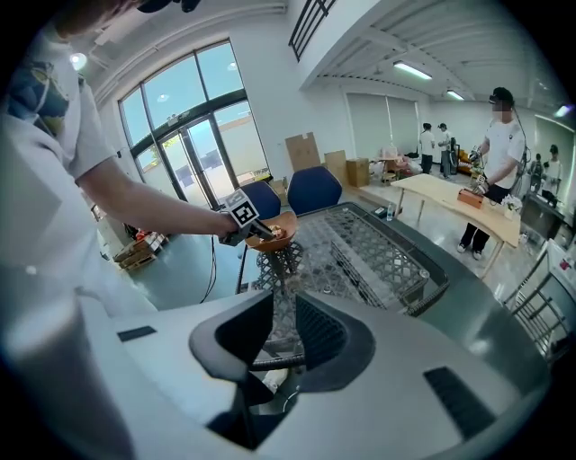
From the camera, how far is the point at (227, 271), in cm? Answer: It's about 160.3cm away.
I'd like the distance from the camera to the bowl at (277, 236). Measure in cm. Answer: The bowl at (277, 236) sits about 52.2cm away.
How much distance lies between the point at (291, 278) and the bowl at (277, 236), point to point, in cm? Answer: Estimated: 17.0cm.
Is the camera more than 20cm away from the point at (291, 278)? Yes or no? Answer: Yes
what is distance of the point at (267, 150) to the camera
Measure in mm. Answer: Estimated at 2961mm.
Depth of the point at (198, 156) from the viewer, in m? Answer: Maybe 2.894m.
